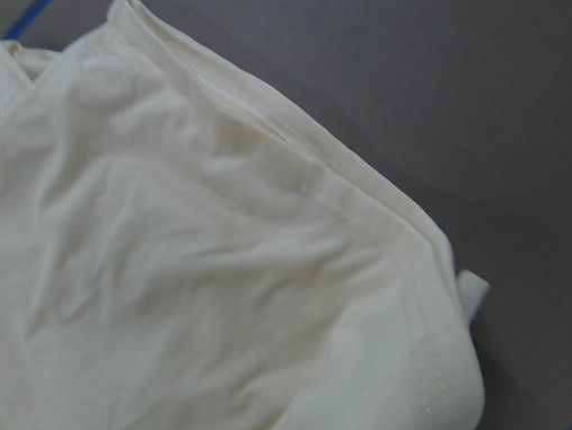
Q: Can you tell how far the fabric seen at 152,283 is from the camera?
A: About 12.1in
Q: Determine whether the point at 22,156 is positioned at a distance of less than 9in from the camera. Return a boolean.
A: False
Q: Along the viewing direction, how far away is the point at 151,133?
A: About 11.7in
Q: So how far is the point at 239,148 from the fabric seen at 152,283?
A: About 3.8in
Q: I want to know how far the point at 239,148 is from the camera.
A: About 11.0in
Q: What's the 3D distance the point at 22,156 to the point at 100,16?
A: About 4.1in
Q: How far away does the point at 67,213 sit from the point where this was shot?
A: About 11.9in
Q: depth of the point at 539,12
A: About 10.6in
